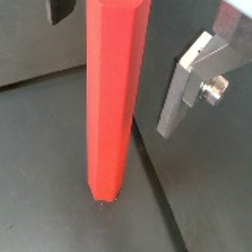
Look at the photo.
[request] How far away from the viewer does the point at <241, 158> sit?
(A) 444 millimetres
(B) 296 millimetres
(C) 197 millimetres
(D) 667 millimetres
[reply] C
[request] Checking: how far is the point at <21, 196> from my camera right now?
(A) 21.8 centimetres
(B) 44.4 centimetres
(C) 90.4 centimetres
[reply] A
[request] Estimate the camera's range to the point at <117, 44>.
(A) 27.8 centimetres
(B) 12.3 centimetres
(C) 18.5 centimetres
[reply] B
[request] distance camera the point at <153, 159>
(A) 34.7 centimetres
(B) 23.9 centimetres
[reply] B
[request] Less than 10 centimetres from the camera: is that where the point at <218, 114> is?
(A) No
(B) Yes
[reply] A
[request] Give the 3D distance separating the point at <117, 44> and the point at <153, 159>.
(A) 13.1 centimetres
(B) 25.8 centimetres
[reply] A
